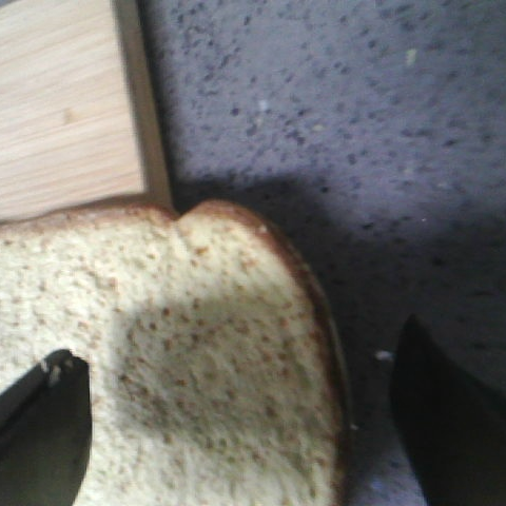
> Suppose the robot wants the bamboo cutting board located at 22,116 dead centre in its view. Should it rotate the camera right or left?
left
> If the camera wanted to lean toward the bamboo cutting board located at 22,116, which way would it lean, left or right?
left
